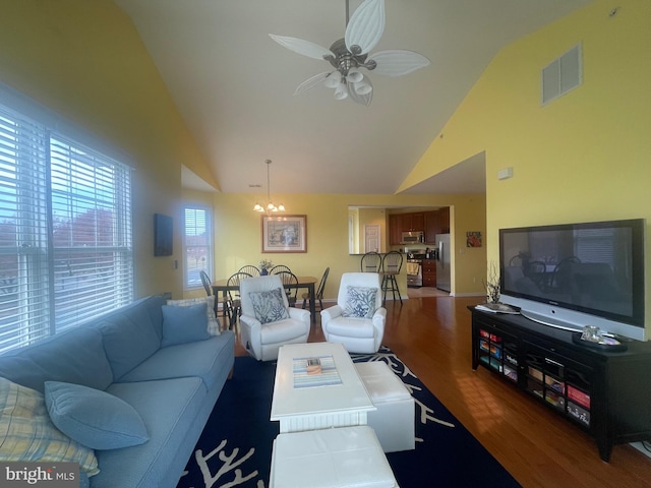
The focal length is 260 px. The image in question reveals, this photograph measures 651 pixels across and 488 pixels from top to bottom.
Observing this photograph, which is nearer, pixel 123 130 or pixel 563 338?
pixel 563 338

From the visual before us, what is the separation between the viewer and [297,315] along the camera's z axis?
3064mm

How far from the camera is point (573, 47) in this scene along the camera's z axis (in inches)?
83.6

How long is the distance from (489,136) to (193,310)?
373 cm

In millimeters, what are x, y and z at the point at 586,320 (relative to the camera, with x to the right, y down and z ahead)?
(1917, 564, 1908)

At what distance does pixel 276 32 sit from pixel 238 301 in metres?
3.43

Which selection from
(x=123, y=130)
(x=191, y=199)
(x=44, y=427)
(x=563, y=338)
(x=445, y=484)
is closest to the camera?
(x=44, y=427)

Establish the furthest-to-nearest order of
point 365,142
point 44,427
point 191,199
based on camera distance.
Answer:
point 191,199 → point 365,142 → point 44,427

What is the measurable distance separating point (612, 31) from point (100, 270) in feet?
14.1

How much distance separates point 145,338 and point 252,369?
3.66 ft

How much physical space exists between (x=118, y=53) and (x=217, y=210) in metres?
3.54

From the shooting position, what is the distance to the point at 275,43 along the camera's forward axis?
105 inches

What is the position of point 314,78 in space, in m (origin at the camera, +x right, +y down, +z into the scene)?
(-0.09, -1.32, 2.08)

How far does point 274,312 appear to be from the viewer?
3.05m

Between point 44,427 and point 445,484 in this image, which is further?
point 445,484

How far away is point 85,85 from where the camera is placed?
1.94 m

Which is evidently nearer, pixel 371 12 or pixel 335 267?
pixel 371 12

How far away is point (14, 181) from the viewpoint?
4.83ft

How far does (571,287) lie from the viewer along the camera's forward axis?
2006 millimetres

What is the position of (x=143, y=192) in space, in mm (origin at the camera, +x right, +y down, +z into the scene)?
(-1900, -537, 2717)

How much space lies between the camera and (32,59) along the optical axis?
1517mm

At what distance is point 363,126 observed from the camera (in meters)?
3.92

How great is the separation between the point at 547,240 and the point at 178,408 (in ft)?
9.59
